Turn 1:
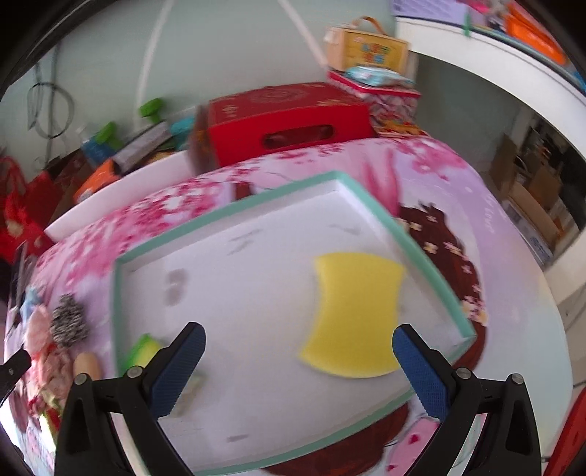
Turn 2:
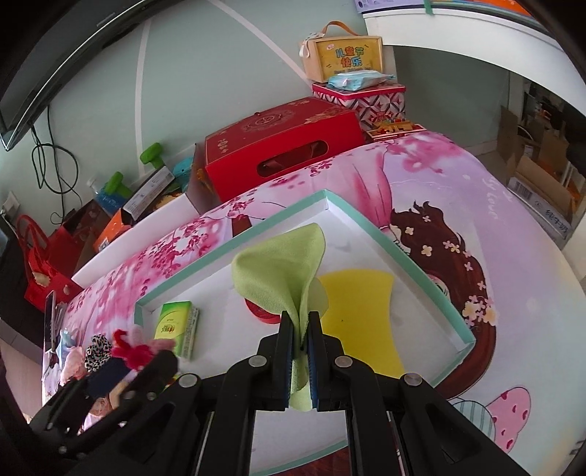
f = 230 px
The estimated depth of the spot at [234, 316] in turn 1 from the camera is 194 mm.
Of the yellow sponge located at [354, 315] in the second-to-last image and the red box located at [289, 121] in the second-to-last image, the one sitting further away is the red box.
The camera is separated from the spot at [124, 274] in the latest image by 335 mm.
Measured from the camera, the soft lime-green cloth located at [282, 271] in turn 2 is 127 mm away.
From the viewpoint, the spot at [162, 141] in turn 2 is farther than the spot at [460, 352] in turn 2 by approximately 374 mm.
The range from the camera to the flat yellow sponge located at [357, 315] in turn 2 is 164 mm.
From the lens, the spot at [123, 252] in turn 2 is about 373 mm away.
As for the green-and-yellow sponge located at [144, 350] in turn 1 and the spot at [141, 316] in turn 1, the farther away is the spot at [141, 316] in turn 1.
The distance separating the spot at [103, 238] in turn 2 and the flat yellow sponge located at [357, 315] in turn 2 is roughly 560 mm.
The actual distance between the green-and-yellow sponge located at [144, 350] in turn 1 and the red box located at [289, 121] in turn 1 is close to 425 mm.
